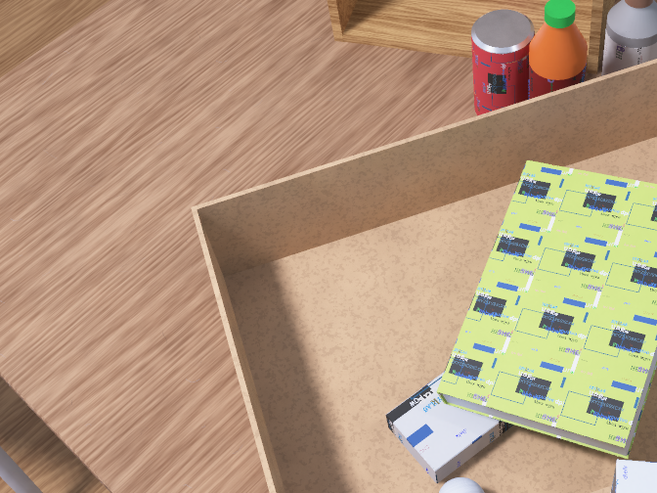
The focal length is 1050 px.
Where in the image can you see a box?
(441, 430)

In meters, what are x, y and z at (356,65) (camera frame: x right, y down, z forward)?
(0.034, -0.219, 1.272)

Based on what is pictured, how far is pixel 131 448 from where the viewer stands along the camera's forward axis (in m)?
1.01

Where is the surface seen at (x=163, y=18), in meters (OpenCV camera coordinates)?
(-0.214, -0.296, 1.372)

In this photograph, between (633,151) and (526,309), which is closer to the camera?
(526,309)

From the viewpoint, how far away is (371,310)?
106.1cm

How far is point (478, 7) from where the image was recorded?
1283 mm

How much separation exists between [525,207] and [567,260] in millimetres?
71

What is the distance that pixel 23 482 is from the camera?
5.148ft

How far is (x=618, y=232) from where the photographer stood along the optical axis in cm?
94.6

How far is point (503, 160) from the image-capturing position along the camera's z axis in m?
1.09

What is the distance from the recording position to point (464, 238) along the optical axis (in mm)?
1096

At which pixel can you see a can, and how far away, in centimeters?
(501, 60), 109.2 centimeters

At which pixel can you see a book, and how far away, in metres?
(575, 305), 0.926 metres

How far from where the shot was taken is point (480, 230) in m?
1.10

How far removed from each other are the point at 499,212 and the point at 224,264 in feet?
0.96

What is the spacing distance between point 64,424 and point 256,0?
61.4 centimetres

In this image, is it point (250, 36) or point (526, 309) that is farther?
point (250, 36)

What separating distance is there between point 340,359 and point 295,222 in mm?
149

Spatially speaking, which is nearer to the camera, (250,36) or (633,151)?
(633,151)
